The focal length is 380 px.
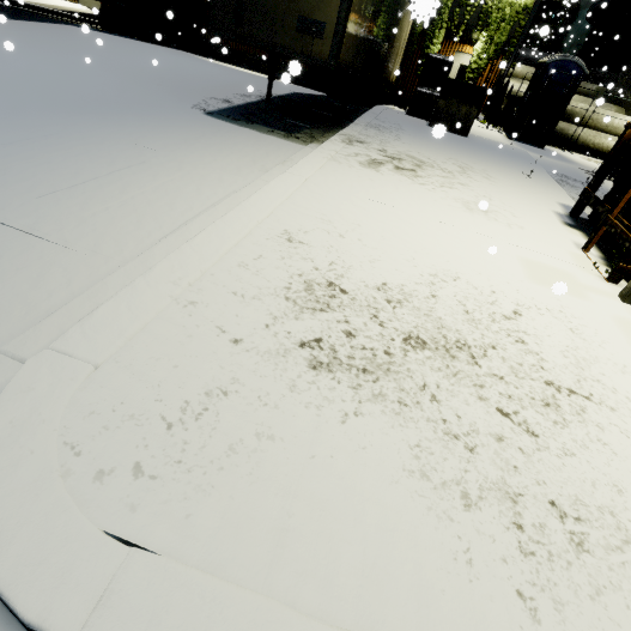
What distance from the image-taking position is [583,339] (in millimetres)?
3669

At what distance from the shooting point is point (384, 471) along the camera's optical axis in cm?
201

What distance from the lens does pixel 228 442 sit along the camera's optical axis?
1.93 meters

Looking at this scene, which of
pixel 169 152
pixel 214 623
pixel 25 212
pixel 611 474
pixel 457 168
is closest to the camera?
pixel 214 623

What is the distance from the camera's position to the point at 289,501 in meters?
1.76

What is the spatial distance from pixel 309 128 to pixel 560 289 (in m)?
7.62

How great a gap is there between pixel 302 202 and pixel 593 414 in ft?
12.0

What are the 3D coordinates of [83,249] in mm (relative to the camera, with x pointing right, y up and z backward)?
(-2108, 590, -3456)

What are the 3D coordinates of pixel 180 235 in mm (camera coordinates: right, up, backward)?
(-1366, 800, -3868)

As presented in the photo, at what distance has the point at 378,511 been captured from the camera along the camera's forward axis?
1.82m

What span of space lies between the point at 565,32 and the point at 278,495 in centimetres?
4936

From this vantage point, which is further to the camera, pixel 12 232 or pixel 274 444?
pixel 12 232

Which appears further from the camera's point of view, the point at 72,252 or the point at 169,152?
the point at 169,152

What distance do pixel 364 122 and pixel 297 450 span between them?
33.9ft

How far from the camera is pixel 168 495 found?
5.42 ft

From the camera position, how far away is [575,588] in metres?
1.74

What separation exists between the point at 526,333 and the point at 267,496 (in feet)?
9.25

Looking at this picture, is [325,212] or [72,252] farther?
[325,212]

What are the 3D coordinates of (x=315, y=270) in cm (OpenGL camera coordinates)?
(0, 41, -357)

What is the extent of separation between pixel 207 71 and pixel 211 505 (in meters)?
15.3

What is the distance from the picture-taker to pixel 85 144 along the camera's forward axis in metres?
5.52

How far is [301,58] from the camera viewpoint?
745 cm

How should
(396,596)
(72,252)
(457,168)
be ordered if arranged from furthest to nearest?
1. (457,168)
2. (72,252)
3. (396,596)
